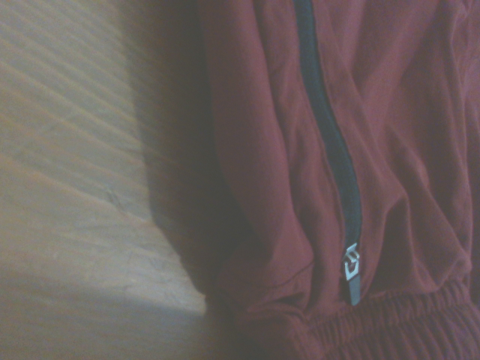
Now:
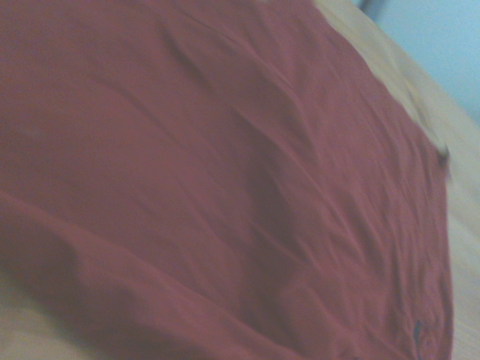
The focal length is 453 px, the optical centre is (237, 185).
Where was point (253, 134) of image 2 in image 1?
out of view
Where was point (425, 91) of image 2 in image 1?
out of view
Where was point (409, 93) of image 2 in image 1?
out of view
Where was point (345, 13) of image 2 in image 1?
out of view
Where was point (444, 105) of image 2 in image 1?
out of view
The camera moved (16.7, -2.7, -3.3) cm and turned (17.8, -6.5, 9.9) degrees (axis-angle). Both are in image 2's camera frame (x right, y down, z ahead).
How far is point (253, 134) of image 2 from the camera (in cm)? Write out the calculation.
Same point in image 1: out of view, so can't triangulate
Estimated depth ~ 33.7 cm
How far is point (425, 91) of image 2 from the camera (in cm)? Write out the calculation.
Same point in image 1: out of view, so can't triangulate
Estimated depth ~ 55.4 cm
